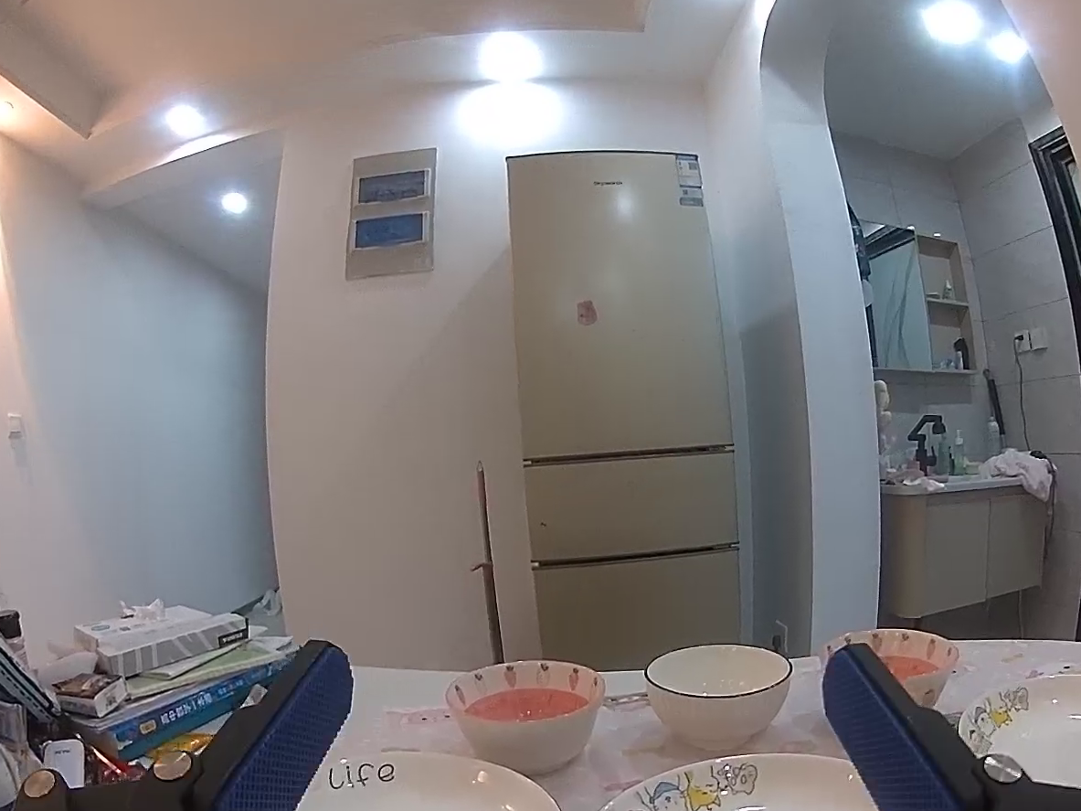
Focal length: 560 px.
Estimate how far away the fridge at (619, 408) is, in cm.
138.2
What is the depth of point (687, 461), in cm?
135.5
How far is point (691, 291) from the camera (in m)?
1.345
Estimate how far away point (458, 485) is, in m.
1.793
